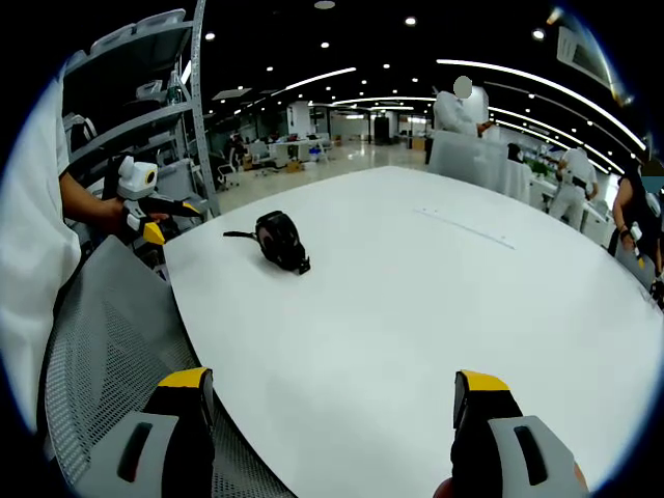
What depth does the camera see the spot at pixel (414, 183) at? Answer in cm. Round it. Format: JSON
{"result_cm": 74}
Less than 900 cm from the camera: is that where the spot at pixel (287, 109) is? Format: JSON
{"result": true}
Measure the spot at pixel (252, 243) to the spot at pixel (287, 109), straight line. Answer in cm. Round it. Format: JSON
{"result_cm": 625}
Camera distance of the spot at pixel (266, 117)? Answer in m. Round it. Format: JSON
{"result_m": 5.00}
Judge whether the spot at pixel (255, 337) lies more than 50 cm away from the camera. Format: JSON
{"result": false}
